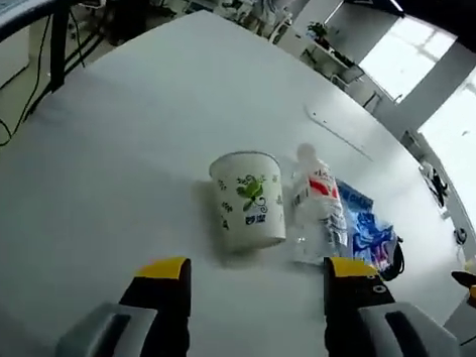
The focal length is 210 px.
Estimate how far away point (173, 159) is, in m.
0.225
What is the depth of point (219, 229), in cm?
20.3
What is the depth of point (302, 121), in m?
0.469
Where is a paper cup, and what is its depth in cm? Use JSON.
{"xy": [245, 177], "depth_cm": 18.6}
